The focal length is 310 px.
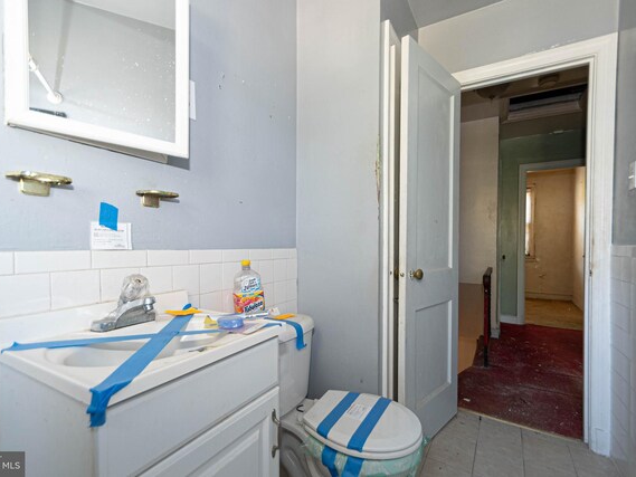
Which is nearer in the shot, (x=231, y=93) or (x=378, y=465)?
(x=378, y=465)

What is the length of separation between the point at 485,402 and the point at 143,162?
2284 mm

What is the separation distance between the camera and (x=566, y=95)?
112 inches

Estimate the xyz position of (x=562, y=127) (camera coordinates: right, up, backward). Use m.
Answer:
(2.80, 1.27, -3.69)

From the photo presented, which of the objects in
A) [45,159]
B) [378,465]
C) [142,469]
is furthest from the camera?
[378,465]

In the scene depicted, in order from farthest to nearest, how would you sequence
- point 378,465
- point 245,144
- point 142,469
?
point 245,144 → point 378,465 → point 142,469

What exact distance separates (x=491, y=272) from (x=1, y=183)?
128 inches

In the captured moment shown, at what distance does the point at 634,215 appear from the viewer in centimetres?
129

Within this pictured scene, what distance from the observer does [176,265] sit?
3.43 ft

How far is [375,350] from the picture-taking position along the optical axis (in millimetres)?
1444

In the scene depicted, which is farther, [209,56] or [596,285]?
[596,285]

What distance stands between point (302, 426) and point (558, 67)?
2.12 m

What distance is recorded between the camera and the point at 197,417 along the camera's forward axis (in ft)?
1.98

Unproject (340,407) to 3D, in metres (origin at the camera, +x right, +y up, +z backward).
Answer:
(0.08, -0.62, -1.15)

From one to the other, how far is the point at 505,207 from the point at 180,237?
4.02 m

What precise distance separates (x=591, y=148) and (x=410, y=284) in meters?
1.15

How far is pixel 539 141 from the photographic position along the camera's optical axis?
3906 mm

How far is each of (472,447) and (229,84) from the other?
2.04 metres

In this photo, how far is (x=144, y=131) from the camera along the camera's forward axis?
3.12ft

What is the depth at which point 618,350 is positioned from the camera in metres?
1.45

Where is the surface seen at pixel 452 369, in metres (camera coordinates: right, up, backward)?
(0.76, -0.75, -1.81)

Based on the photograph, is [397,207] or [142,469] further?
[397,207]

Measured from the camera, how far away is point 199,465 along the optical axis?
0.61 m
